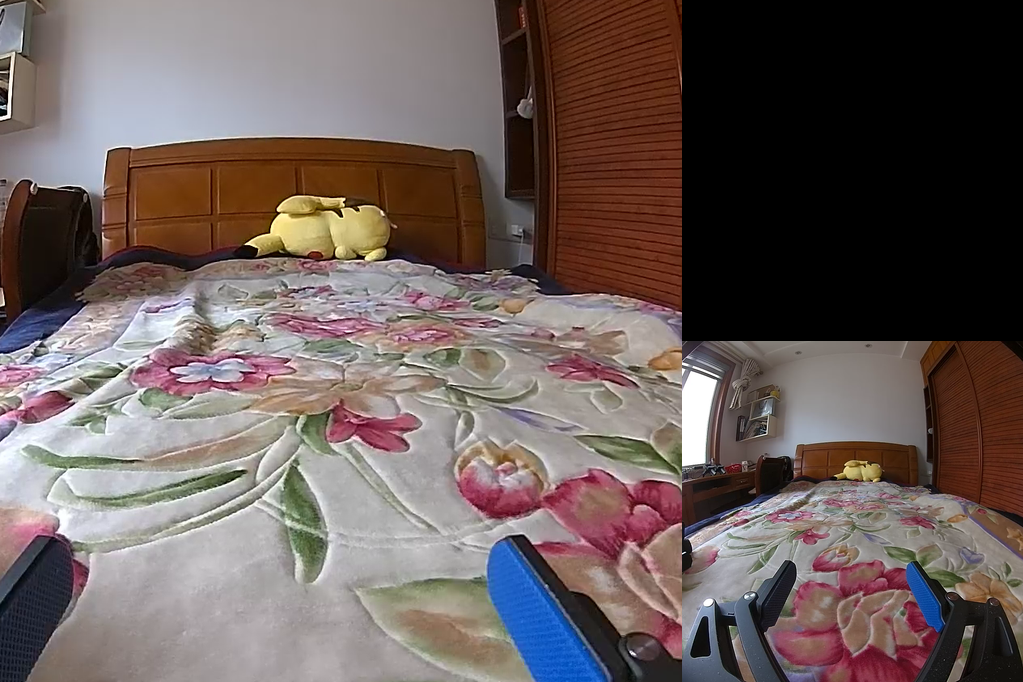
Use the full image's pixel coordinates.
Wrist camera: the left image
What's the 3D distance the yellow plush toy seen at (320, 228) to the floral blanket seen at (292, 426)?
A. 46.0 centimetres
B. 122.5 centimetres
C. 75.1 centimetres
B

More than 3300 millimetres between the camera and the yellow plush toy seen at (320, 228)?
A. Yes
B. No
B

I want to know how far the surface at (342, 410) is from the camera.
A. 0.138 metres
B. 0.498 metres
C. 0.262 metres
B

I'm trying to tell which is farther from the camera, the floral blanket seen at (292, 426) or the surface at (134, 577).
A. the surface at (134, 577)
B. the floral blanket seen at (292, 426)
B

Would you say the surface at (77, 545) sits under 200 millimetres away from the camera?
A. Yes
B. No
B

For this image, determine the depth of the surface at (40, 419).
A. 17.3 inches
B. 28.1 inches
A

